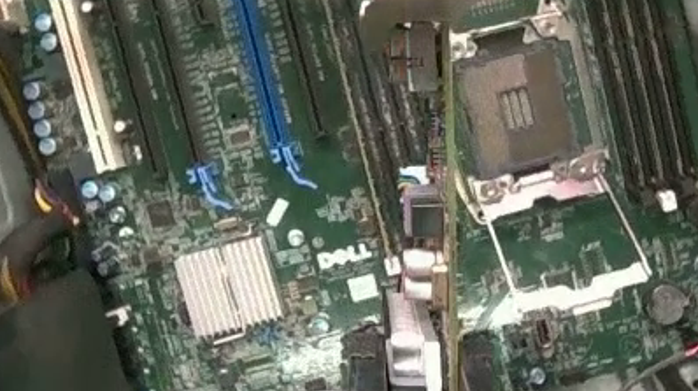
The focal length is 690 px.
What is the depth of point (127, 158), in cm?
33.6
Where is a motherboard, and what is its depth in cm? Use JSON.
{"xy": [299, 139], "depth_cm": 33.7}
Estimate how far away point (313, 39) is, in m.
0.33
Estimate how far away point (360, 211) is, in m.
0.34
